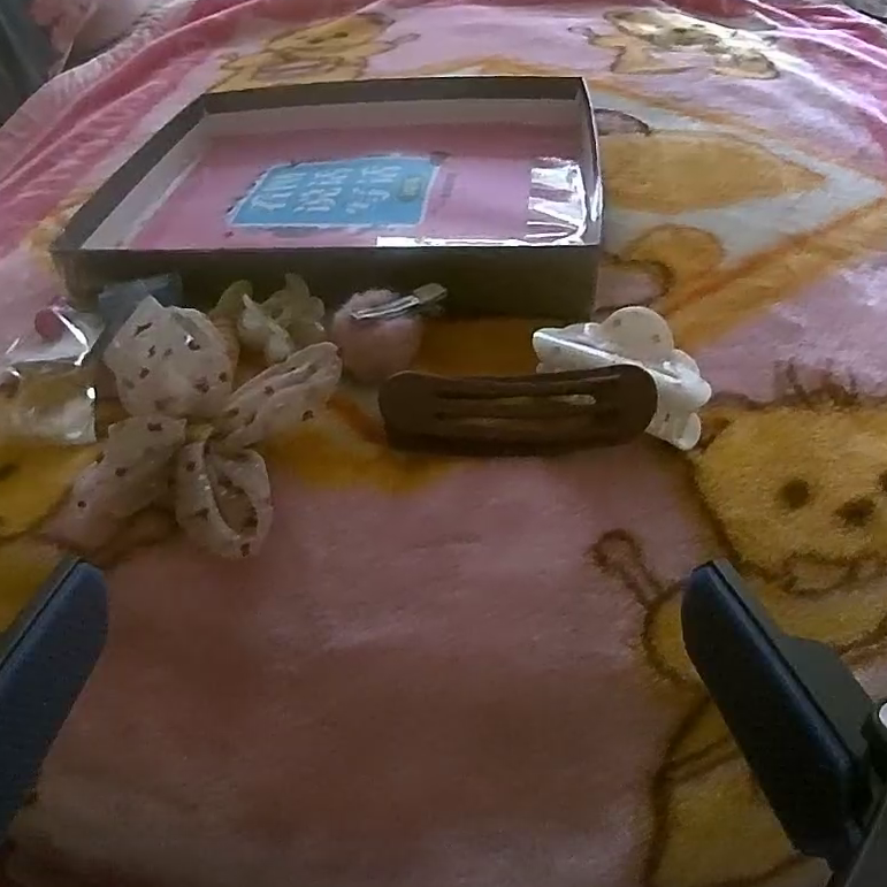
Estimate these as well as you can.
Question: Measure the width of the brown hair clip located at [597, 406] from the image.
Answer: 3.1 cm

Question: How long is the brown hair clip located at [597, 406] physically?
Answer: 10.4 cm

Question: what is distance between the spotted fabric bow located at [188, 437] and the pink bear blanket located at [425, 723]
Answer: 14.0 cm

